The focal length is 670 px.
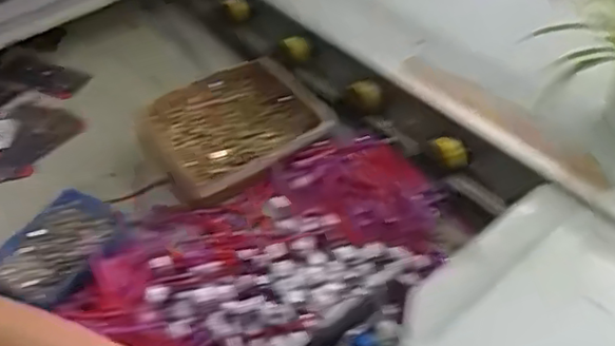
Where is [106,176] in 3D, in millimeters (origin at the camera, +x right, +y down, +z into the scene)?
(-275, 5, 914)

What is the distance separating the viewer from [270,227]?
822mm

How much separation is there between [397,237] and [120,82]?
59.7 centimetres

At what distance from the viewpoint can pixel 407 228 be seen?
81.0cm

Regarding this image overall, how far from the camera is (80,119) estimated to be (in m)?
1.023

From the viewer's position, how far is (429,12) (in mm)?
1434

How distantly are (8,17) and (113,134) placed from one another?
27.0 cm

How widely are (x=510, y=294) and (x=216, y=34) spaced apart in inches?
29.75

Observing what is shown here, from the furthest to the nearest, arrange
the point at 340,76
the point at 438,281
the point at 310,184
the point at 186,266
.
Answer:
the point at 340,76, the point at 310,184, the point at 186,266, the point at 438,281

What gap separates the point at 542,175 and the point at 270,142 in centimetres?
35.1

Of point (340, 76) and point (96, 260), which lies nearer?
point (96, 260)

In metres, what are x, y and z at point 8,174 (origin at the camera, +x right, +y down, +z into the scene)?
(-0.404, 0.002, 0.905)

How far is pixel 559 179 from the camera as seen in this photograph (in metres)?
0.775

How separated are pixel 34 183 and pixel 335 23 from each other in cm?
73.9

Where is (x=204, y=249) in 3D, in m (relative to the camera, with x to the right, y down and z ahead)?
(-0.123, 0.091, 0.797)

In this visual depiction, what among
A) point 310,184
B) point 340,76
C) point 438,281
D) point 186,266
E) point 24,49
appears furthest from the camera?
point 24,49

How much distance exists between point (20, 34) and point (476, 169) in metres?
0.704

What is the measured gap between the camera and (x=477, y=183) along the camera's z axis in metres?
0.835

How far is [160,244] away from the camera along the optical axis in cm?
80.9

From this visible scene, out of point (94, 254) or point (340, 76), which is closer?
point (94, 254)

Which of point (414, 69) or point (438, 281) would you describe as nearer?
point (438, 281)

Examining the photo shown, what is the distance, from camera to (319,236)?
801 mm

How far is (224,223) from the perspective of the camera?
838 millimetres
